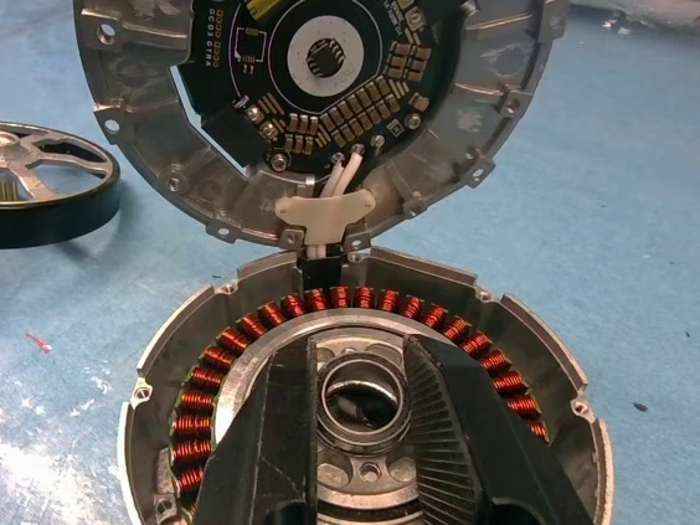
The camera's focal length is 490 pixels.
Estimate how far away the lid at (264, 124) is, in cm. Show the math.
Actual size ~ 9.1 cm
Opposite edges: (101, 124), (514, 124)
Size in the image = 514 - 101 = 413 px
Distance = focal length * actual size / size in the image = 490 * 9.1 / 413 = 10.8 cm
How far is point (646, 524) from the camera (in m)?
0.113
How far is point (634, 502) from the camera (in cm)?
11.7
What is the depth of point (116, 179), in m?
0.188
